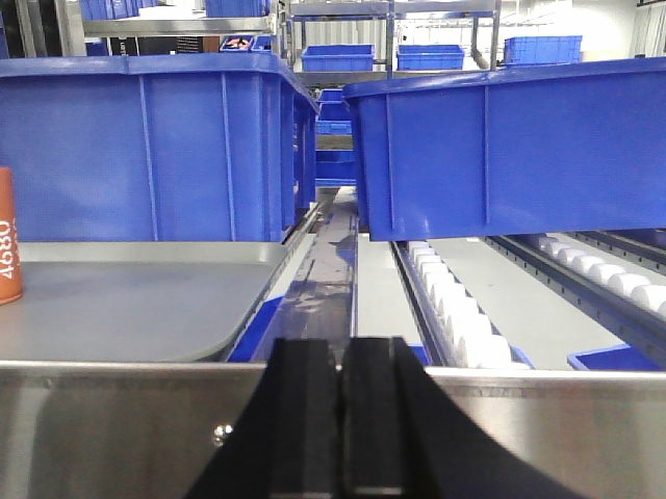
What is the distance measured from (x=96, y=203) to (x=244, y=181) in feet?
0.407

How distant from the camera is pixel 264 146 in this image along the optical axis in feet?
1.457

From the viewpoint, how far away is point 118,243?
0.433 meters

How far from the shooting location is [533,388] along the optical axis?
0.180m

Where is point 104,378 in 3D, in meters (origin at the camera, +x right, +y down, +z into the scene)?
(-0.083, 0.054, 0.190)

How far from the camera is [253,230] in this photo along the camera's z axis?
1.475 feet

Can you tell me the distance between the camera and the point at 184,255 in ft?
1.407

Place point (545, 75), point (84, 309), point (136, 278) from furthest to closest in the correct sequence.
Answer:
point (545, 75) → point (136, 278) → point (84, 309)

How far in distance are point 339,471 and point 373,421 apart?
0.014 metres

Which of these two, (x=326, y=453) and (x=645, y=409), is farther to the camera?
(x=645, y=409)

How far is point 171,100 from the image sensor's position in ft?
1.368

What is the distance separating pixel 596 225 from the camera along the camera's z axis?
1.822 ft

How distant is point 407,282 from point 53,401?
0.310 meters

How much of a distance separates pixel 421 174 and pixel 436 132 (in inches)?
1.82

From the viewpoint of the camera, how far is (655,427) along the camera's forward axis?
17.5 centimetres

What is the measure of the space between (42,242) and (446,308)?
0.336 m

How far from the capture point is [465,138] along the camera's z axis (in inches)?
21.48

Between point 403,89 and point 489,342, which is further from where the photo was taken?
point 403,89

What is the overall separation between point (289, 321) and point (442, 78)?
0.337 metres

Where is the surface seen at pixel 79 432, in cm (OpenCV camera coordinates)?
(-9.2, 7.3, 18.9)

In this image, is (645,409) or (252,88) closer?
(645,409)

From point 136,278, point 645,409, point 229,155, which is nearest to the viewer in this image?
point 645,409

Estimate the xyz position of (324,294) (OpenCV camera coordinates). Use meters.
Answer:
(-0.006, 0.043, 0.351)
